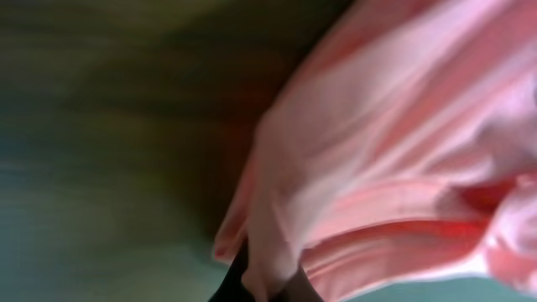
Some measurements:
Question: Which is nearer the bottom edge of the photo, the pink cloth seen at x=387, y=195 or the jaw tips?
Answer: the jaw tips

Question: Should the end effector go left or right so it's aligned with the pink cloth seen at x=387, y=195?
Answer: right

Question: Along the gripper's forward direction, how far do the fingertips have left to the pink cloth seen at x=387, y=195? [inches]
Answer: 1.6in

